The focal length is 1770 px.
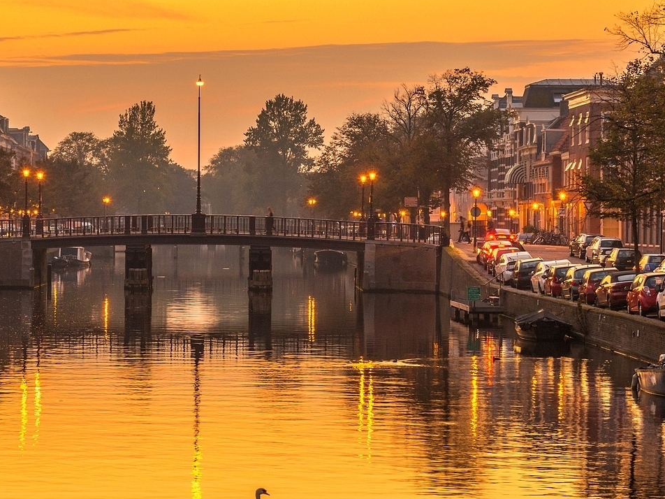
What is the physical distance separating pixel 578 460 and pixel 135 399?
17.2 metres

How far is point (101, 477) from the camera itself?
119 ft

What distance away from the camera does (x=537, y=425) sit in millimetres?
47080

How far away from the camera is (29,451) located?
40163 mm

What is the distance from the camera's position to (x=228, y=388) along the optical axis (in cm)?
5680

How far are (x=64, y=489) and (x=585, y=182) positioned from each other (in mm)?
46455

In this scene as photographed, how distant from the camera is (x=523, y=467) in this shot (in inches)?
1531

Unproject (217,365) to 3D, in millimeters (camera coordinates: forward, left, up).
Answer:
(66510, 4322, -4353)

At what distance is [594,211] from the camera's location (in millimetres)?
80928

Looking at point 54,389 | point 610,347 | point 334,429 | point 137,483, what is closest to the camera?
point 137,483

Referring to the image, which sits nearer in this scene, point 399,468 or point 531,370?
point 399,468

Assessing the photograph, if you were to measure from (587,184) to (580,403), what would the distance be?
26.9m

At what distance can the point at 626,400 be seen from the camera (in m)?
52.2

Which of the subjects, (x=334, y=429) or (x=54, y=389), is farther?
(x=54, y=389)

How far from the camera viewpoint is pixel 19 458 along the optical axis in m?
38.8

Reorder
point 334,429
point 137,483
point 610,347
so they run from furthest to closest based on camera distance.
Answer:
point 610,347 > point 334,429 > point 137,483

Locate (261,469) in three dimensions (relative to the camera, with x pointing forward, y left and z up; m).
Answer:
(38.04, 1.52, -4.73)

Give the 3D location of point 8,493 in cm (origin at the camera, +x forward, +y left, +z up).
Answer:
(3397, 627, -474)

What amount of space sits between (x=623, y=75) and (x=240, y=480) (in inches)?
1876

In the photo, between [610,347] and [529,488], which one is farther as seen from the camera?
[610,347]

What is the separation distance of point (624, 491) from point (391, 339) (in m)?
44.3

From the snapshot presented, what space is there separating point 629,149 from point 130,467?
41.5 metres

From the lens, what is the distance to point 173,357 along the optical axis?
70.0 m
